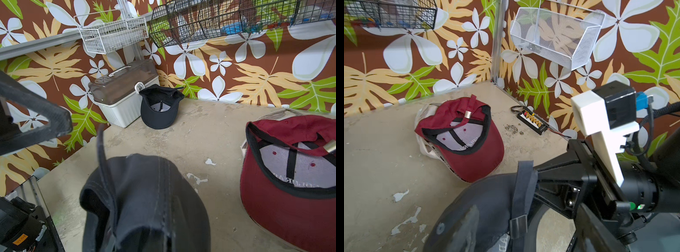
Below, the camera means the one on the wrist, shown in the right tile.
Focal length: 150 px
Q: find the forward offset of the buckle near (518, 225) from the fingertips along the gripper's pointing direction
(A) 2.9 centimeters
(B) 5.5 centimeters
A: A
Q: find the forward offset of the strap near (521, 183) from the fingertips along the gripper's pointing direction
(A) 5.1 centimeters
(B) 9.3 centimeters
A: A
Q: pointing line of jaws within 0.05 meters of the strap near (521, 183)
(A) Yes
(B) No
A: A
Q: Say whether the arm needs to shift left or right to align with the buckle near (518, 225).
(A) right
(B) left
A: B
